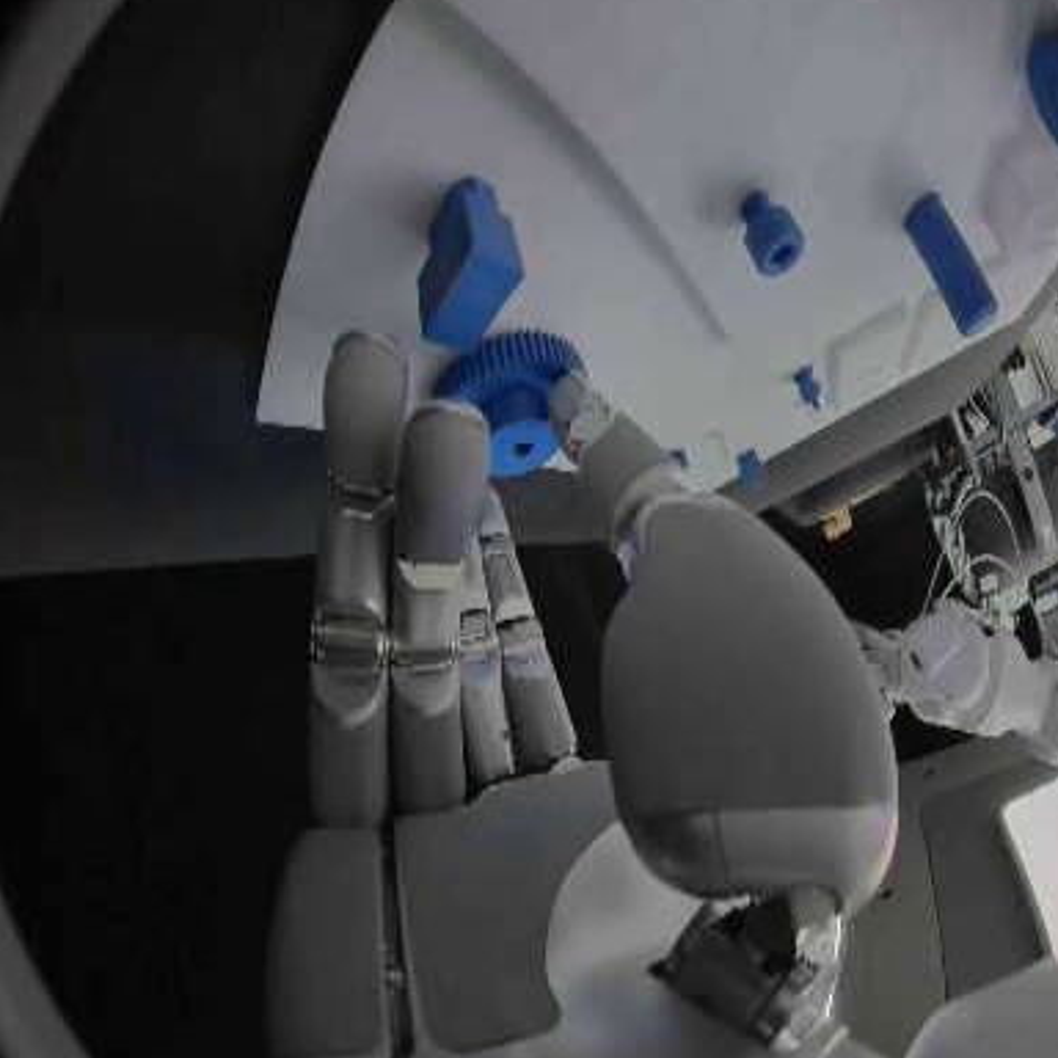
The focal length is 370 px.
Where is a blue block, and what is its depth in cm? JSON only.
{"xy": [475, 263], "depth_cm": 5.7}
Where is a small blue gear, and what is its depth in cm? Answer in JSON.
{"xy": [511, 376], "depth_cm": 11.9}
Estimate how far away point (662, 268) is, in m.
0.103
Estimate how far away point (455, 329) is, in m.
0.068
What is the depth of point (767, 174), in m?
0.066
